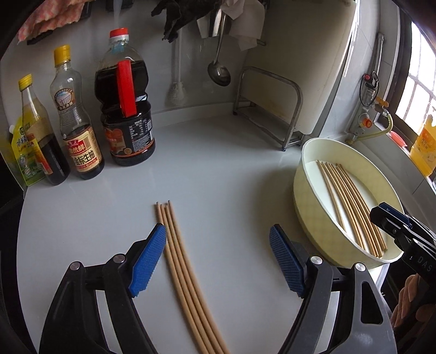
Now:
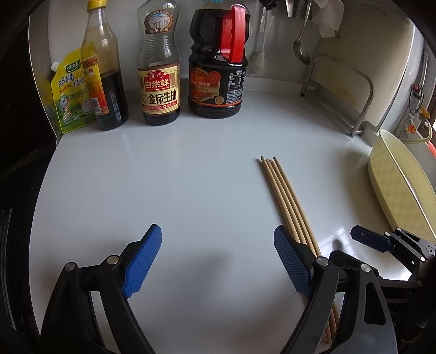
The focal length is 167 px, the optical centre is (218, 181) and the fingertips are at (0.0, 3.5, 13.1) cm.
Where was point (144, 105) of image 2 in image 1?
[75, 164]
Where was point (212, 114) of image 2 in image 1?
[127, 163]
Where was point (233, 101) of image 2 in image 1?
[141, 148]
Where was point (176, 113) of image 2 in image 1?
[100, 166]
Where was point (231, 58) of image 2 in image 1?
[125, 113]
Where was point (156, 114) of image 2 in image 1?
[83, 171]
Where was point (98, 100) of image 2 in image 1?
[43, 164]
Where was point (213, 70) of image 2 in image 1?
[115, 127]
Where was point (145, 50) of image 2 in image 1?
[63, 123]
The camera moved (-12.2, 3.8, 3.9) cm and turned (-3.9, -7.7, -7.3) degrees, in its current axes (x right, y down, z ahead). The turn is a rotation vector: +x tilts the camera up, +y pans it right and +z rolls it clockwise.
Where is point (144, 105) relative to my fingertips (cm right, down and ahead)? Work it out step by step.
Same point in image 1: (75, 164)
Lens distortion: large, but it has little effect on this depth
Corrected for the turn = (75, 164) rotated by (3.9, 7.7, 7.3) degrees = (112, 139)
Disparity in y = 139 - 105 = 34 px
Pixels from centre = 139 - 181 = -42 px
Depth = (focal length * move down - pixels from centre * move ahead) / disparity = (167 * 3.8 - (-42) * 3.9) / 34 = (634.6 - (-163.8)) / 34 = 798.4 / 34 = 23.5 cm
Right of the camera ≈ -12.0 cm
Down from the camera ≈ -12.6 cm
From the fingertips = (right, down, depth) - fingertips = (-12.0, -12.6, 23.5) - (0.0, 3.5, 13.1) = (-12.0, -16.1, 10.4) cm
Between the fingers? no
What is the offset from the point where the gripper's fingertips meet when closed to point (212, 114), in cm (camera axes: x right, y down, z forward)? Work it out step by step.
Same point in image 1: (127, 163)
Lens distortion: too large to triangulate
Estimated depth ≈ 27.1 cm
Right of the camera ≈ -1.0 cm
Down from the camera ≈ -11.5 cm
From the fingertips = (right, down, depth) - fingertips = (-1.0, -11.5, 27.1) - (0.0, 3.5, 13.1) = (-1.0, -15.0, 14.0) cm
Between the fingers? no
